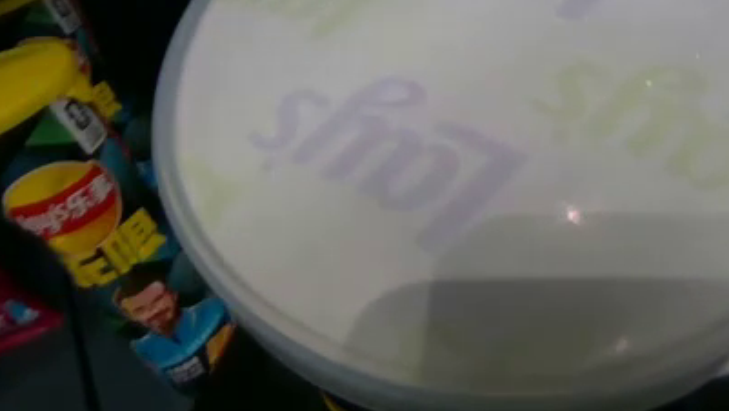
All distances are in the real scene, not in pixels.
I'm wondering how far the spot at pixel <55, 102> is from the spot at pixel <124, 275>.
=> 83 millimetres.
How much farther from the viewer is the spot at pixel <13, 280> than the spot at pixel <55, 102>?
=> 230 millimetres.
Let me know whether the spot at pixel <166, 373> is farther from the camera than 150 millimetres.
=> Yep.
